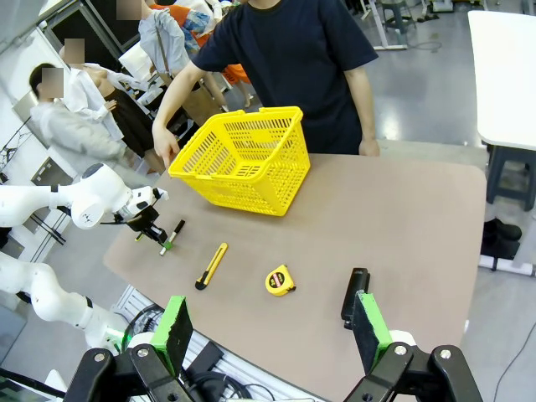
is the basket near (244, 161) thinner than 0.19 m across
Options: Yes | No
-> No
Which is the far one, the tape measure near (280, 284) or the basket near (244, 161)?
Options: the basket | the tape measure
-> the basket
